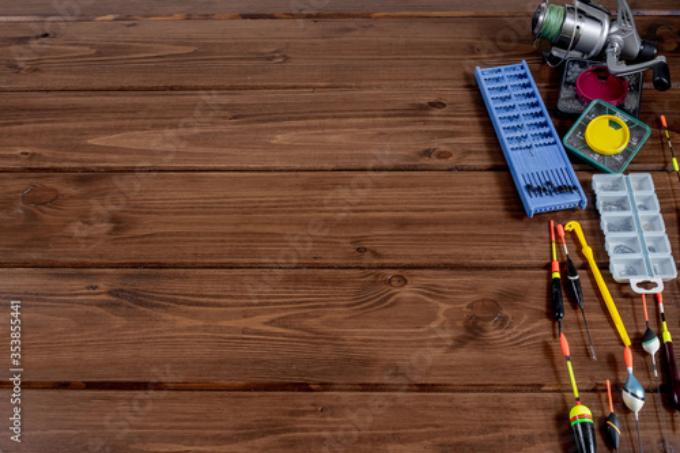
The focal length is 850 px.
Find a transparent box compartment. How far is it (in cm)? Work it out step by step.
Position in the image: (634, 230)
Edges: (616, 174), (653, 291)
Size in pixels = √((653 − 616)² + (291 − 174)²) = 123 px
Physical size ≈ 12.1 cm
Distance = focal length × physical size ÷ size in pixels = 850 × 12.1 ÷ 123 = 83.6 cm
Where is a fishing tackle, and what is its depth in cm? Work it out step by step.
Position in the image: (575, 284)
Edges: (559, 225), (595, 359)
Size in pixels = √((595 − 559)² + (359 − 225)²) = 139 px
Physical size ≈ 13.4 cm
Distance = focal length × physical size ÷ size in pixels = 850 × 13.4 ÷ 139 = 81.9 cm
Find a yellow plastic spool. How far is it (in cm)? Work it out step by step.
Position in the image: (608, 135)
Edges: (586, 135), (630, 135)
Size in pixels = 630 − 586 = 44 px
Physical size ≈ 4.5 cm
Distance = focal length × physical size ÷ size in pixels = 850 × 4.5 ÷ 44 = 86.9 cm
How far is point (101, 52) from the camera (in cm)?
99.5
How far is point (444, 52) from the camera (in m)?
0.981
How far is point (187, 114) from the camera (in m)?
0.938
